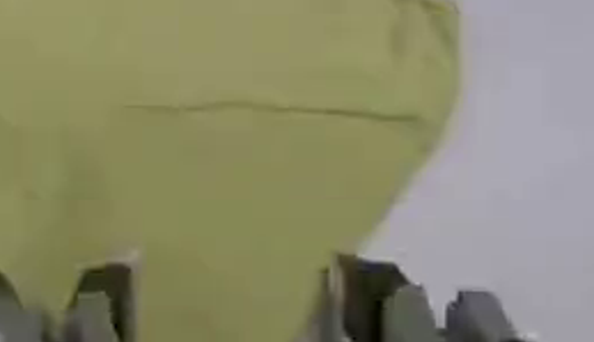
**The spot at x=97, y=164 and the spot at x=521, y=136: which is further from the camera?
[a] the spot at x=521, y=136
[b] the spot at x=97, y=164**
a

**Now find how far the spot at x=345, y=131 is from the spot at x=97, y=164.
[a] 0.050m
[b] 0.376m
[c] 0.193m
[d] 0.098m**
d

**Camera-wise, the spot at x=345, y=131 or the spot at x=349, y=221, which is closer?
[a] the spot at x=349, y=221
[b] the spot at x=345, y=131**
a

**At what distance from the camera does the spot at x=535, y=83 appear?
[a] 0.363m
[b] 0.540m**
a

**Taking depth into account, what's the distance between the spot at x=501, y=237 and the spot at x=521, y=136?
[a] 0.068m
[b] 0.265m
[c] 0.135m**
a

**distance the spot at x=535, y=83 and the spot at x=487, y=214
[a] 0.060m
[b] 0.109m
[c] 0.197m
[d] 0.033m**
b

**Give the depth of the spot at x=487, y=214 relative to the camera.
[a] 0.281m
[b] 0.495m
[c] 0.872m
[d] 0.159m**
a

